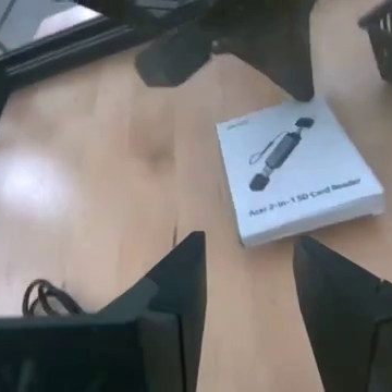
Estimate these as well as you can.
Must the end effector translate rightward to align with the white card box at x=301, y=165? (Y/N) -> Y
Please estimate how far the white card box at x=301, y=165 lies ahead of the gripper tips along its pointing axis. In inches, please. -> roughly 5.0 inches
